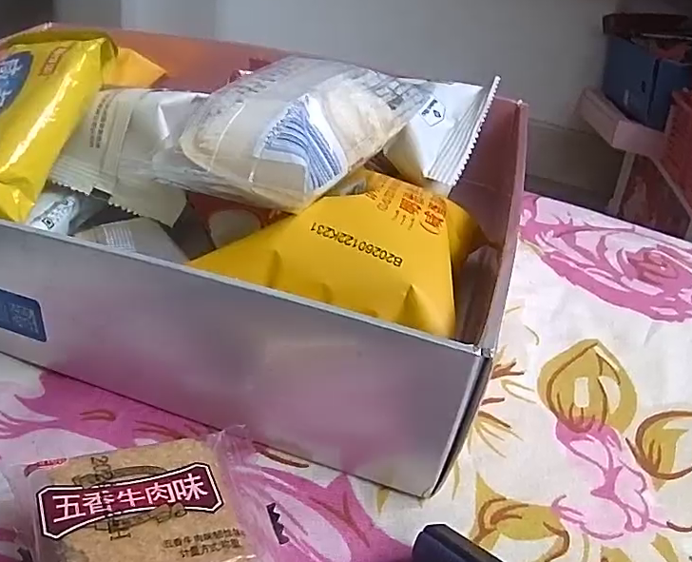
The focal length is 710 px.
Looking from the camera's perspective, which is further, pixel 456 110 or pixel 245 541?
pixel 456 110

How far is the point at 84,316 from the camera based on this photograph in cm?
16.8

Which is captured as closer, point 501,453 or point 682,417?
point 501,453

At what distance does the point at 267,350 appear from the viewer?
0.518ft

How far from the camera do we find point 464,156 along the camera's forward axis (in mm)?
240

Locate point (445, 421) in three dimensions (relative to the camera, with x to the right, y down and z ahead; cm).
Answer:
(2.3, 3.0, 15.5)

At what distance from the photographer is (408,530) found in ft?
0.53

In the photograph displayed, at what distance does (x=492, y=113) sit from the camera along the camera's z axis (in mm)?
307

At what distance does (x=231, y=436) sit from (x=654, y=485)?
124 mm

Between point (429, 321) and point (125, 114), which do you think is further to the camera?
point (125, 114)

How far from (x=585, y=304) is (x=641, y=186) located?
2.827 feet

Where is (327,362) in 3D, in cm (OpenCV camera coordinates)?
(-0.4, 1.8, 15.5)

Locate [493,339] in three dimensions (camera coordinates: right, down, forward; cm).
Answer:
(3.2, 1.2, 14.8)

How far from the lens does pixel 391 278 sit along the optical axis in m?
0.17

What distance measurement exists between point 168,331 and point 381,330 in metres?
0.05

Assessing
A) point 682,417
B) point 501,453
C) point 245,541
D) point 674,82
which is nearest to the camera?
point 245,541

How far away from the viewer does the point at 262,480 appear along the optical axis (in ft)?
0.54

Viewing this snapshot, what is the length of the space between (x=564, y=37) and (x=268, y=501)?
1097mm

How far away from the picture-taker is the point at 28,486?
0.13 metres

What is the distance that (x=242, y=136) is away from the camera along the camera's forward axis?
0.17 metres

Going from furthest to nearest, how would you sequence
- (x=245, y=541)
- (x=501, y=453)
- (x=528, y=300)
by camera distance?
(x=528, y=300), (x=501, y=453), (x=245, y=541)

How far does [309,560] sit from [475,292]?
84mm

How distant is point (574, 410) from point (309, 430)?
90 millimetres
